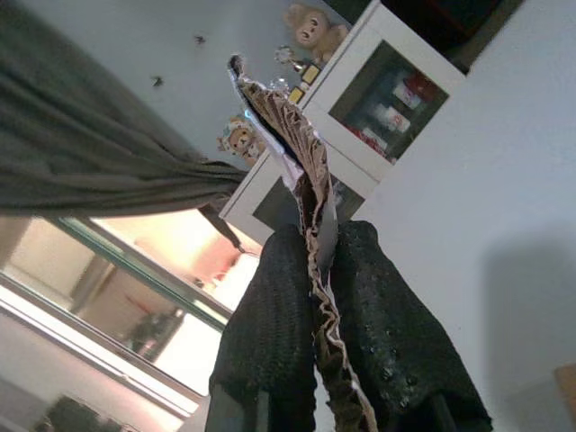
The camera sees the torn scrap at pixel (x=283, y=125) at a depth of 9 centimeters.
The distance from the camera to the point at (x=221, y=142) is 117 centimeters.
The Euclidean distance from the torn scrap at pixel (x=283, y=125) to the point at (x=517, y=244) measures 20 centimeters.
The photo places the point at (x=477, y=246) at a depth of 26 centimeters.
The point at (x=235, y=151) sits 117 centimeters from the camera.
